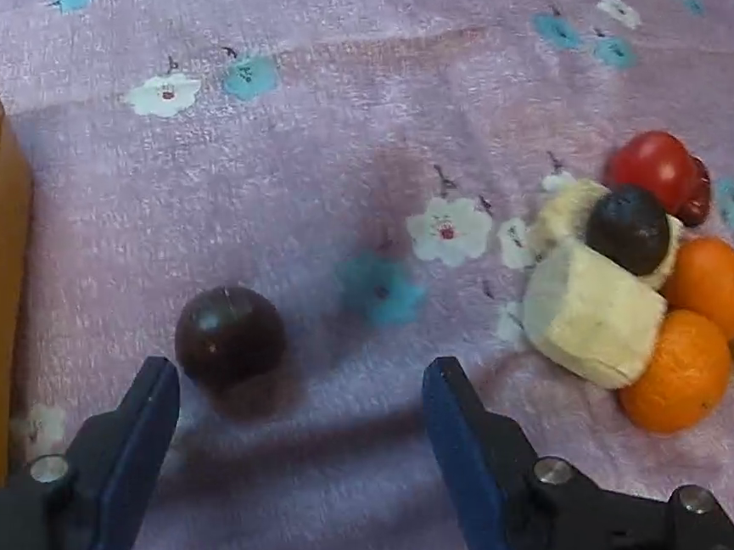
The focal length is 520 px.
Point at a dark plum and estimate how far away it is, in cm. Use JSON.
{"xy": [231, 339], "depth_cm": 12.1}
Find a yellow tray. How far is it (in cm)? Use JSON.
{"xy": [2, 191], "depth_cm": 13.3}
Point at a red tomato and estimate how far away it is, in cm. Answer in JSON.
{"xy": [655, 163], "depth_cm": 13.8}
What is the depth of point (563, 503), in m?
0.063
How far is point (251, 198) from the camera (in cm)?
15.8
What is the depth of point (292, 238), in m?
0.151
